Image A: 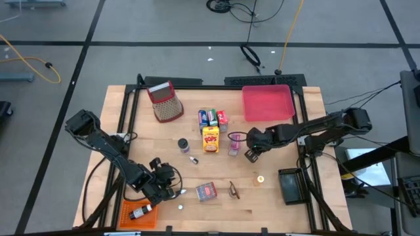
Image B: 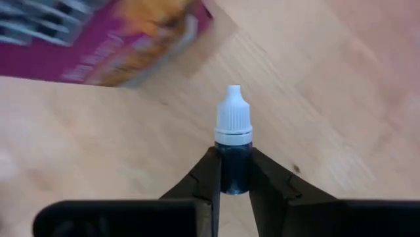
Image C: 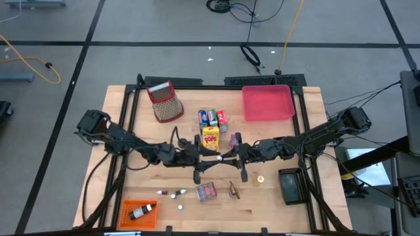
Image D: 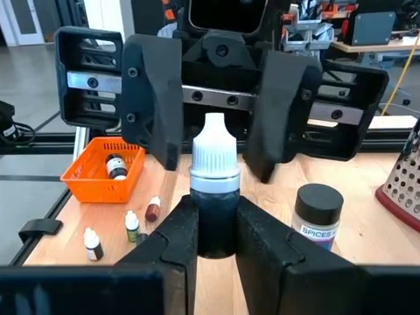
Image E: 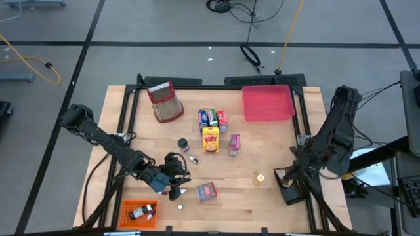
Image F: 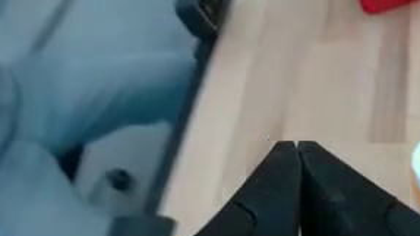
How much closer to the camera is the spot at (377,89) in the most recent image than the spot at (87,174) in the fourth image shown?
14.4cm.
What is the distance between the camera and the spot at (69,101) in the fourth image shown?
16.8cm.
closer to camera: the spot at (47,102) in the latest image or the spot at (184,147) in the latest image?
The spot at (184,147) in the latest image.
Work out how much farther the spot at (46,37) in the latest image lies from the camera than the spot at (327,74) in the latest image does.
200.8cm.
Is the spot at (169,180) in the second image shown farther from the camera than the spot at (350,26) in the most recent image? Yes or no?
No.
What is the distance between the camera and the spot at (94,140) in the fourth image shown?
54.2cm.
